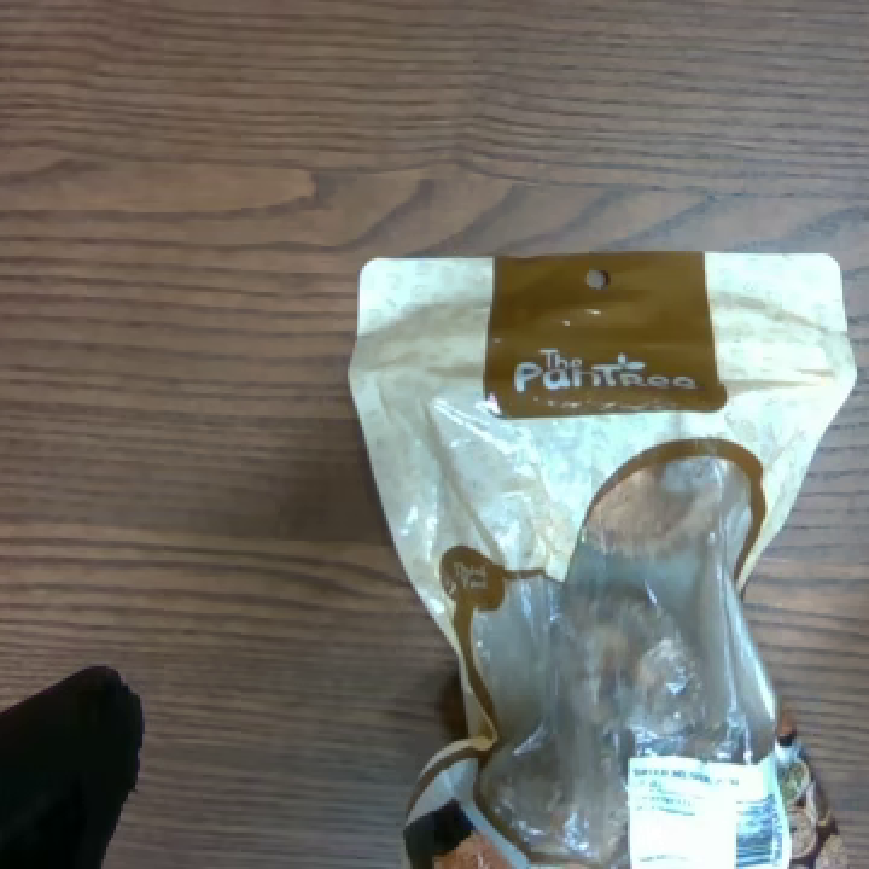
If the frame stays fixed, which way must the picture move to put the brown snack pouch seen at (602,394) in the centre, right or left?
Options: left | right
left
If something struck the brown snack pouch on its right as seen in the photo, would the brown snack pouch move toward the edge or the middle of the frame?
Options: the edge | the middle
the middle
